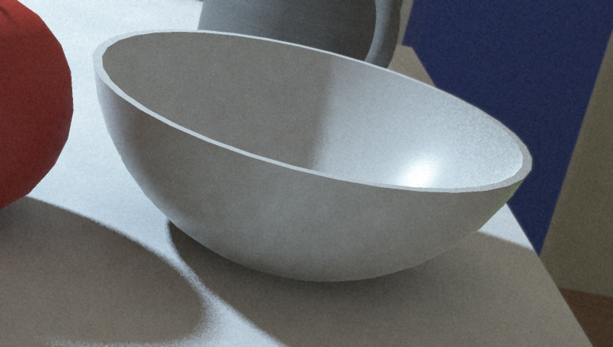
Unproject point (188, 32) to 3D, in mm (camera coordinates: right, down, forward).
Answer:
(-41, -49, 493)

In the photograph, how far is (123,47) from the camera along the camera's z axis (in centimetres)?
46.4

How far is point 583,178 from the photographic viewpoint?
306.0cm

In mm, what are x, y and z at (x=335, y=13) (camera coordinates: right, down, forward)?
(12, -68, 598)

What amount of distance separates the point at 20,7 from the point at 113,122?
0.043 meters

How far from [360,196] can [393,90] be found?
0.129 meters

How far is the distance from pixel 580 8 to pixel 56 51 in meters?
1.597

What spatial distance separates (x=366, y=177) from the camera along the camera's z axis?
49.9 cm

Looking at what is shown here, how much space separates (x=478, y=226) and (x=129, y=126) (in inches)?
4.32

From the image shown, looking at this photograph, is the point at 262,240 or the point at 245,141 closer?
the point at 262,240

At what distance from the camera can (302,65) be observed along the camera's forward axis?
513mm

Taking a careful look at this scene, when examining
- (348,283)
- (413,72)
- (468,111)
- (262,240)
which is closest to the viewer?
(262,240)

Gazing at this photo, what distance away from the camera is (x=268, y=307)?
41.0 cm

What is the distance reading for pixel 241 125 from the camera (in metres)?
0.503

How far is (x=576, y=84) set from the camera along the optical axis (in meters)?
1.963

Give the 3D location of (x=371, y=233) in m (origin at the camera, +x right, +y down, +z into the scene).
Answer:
(0.018, 0.017, 0.397)

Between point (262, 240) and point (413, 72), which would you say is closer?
point (262, 240)

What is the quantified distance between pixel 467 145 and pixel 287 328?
0.117 metres

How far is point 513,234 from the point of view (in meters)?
0.524

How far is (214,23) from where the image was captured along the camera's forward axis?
0.617 metres

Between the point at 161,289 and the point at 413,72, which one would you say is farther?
the point at 413,72

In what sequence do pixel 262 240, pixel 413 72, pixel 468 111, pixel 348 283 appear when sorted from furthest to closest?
1. pixel 413 72
2. pixel 468 111
3. pixel 348 283
4. pixel 262 240

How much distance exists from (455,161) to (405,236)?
0.088m
